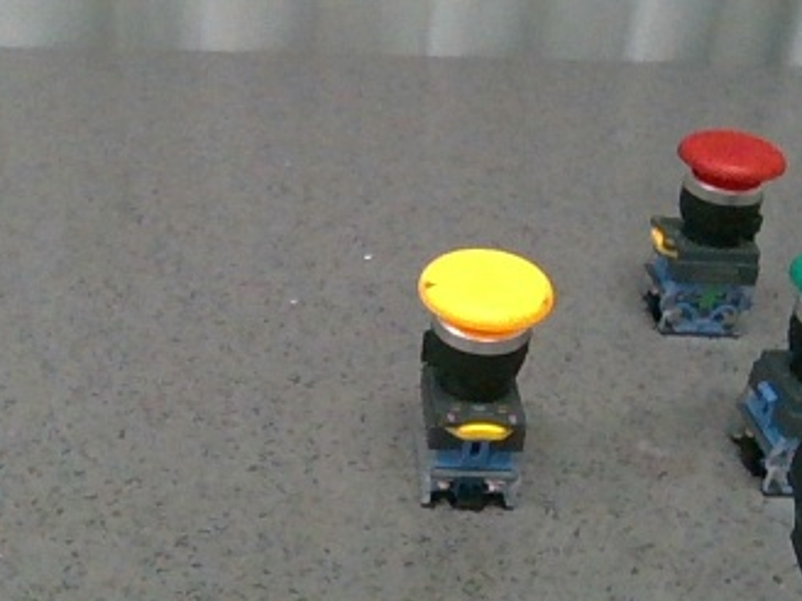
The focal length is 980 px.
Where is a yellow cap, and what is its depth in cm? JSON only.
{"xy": [487, 294], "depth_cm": 28.2}
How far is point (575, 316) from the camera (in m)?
0.407
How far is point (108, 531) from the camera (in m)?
0.298
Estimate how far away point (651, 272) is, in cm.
40.6
